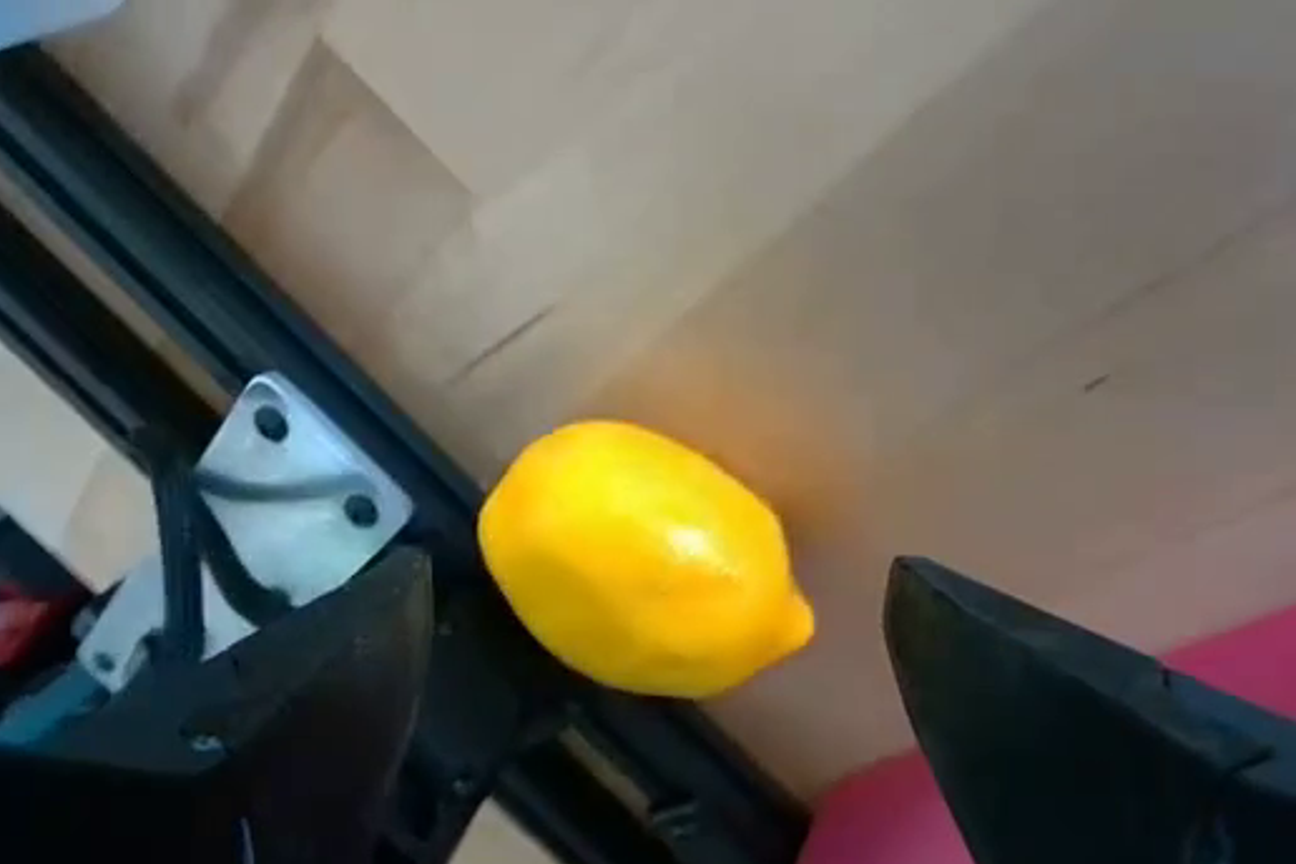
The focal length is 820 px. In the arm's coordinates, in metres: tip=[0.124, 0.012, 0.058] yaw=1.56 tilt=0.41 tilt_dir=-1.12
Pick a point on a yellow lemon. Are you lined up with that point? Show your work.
Yellow lemon: pixel (634, 546)
Where the gripper would land: (741, 372)
Error right in the picture ≈ -0.011 m
Error up in the picture ≈ -0.021 m
Picture right, in the arm's axes = (cos(yaw), sin(yaw)) = (cos(1.56), sin(1.56)) = (0.011, 1.000)
Picture up, in the arm's axes = (-sin(yaw), cos(yaw)) = (-1.000, 0.011)
Move = error right × picture right + error up × picture up = -0.011 × (0.011, 1.000) + (-0.021) × (-1.000, 0.011) = (0.021, -0.011) m
New position = tip + move = (0.124, 0.012) + (0.021, -0.011) = (0.145, 0.001) m
Distance to move = √(0.021² + (-0.011)²) = 0.024 m
Lined up (within 0.02 m)? 0.024 ≥ 0.02, so no
